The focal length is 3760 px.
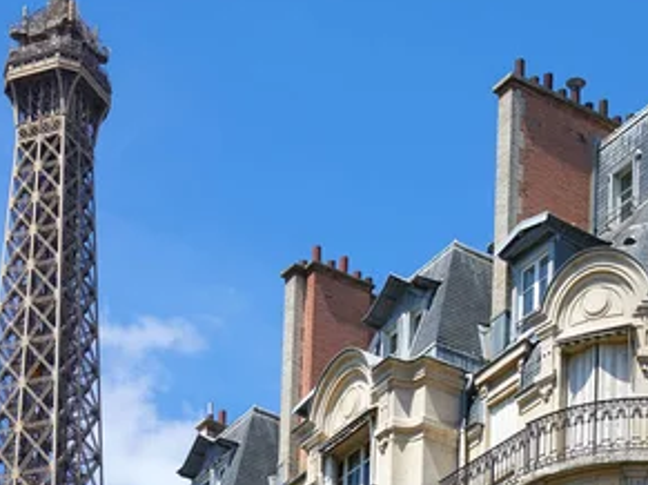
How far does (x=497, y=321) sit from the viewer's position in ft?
156

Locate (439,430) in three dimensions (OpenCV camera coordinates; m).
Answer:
(1.44, 2.34, 46.67)

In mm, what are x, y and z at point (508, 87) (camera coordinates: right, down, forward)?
(2399, -2010, 48789)

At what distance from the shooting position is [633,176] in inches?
1885

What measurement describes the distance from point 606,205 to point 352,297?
20.0ft

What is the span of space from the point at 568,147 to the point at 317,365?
581cm

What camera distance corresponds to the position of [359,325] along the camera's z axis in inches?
2101

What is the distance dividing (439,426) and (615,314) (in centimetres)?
335

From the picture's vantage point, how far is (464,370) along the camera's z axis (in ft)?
155

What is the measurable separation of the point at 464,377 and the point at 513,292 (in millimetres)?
1266

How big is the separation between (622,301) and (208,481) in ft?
39.6

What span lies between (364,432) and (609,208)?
4351 millimetres

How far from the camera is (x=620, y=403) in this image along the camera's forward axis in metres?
43.8

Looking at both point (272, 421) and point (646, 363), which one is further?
point (272, 421)

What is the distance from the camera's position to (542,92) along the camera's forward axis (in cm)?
4899

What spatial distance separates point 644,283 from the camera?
44.3m

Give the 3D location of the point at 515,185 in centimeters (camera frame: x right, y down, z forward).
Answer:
(247, -73, 4843)

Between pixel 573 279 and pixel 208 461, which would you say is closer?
pixel 573 279

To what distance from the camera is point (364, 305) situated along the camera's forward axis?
176 ft

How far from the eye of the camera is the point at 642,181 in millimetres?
47504

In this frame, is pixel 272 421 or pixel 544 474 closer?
pixel 544 474
